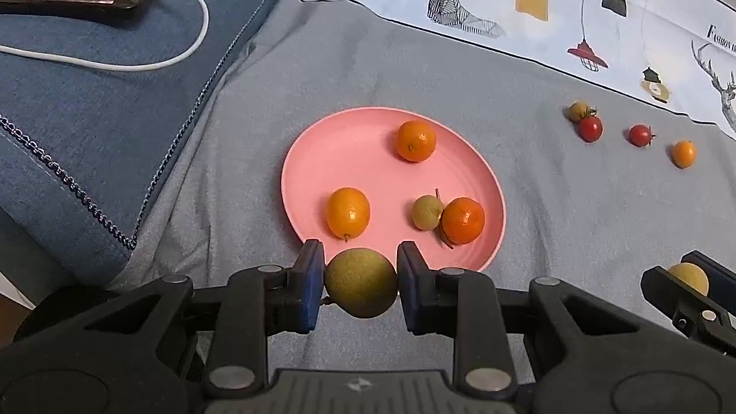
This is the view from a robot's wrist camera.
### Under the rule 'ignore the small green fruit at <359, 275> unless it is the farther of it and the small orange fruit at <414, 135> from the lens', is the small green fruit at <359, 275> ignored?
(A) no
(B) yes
B

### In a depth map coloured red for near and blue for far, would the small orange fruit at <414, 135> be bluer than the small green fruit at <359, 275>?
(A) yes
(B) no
A

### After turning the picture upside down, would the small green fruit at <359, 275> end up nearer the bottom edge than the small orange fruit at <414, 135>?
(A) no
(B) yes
A

